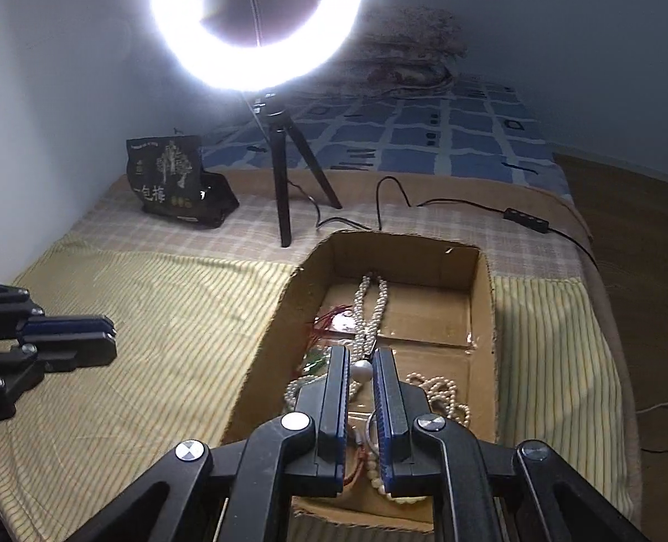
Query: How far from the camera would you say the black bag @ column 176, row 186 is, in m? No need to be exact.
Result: It's roughly 0.50 m from the lens.
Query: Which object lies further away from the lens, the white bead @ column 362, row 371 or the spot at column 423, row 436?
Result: Looks like the white bead @ column 362, row 371.
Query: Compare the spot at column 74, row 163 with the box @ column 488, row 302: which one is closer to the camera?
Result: The box @ column 488, row 302 sits closer.
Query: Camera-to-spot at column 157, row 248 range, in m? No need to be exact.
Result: I'd estimate 0.50 m.
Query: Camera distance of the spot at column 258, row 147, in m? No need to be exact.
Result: Looks like 0.79 m.
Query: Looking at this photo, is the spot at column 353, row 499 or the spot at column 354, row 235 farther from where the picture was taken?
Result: The spot at column 354, row 235 is more distant.
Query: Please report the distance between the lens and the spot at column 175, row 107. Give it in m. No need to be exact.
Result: 0.85 m.
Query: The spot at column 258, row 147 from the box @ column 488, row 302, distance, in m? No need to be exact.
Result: Just about 0.69 m.
